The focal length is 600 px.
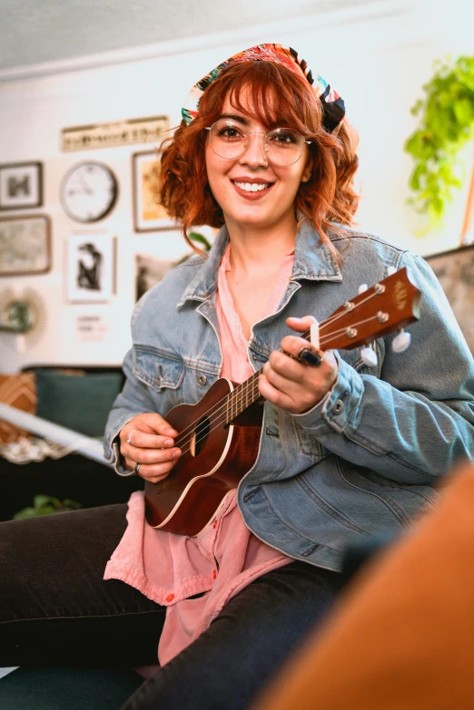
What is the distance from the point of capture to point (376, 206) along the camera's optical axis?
3408mm

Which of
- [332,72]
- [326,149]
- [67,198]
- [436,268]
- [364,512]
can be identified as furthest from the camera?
[67,198]

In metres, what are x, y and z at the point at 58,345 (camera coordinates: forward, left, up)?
(4.20, 1.25, 0.06)

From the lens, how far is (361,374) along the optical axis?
977 millimetres

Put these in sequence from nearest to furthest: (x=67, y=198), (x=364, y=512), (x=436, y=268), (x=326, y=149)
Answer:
(x=364, y=512), (x=326, y=149), (x=436, y=268), (x=67, y=198)

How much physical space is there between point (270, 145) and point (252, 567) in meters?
0.82

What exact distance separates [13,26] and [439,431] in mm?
3566

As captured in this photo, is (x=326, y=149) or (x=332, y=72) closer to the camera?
(x=326, y=149)

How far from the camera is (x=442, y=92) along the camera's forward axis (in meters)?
2.91

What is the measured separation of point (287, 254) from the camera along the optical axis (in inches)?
50.9

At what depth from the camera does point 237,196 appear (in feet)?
4.16

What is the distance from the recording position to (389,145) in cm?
336

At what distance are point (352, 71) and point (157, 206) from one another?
1440 mm

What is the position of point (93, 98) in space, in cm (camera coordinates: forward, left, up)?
(403, 96, 173)

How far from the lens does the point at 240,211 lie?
1257 millimetres

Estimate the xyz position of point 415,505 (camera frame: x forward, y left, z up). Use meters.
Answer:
(1.01, -0.30, -0.25)

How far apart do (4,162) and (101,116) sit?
0.84m

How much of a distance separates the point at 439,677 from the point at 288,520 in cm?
66

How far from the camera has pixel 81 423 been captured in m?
3.44

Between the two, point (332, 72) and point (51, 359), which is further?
point (51, 359)

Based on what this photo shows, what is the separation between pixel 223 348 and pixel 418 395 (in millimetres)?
420

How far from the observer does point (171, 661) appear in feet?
2.65

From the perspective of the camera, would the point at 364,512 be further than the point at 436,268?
No
